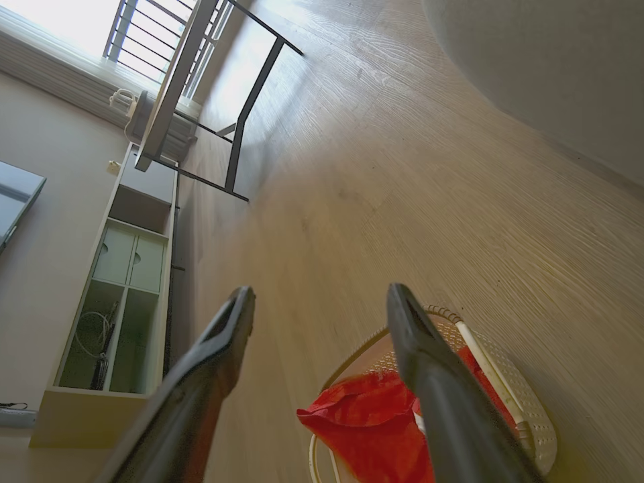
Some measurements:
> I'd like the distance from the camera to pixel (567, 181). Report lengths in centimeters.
46.9cm
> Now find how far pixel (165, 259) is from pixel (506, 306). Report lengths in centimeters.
166.9cm
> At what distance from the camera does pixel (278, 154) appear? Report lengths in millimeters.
1379mm
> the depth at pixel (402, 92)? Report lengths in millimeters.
837mm
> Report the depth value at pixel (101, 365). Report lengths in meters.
1.273m
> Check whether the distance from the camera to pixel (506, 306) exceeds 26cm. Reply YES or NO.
YES
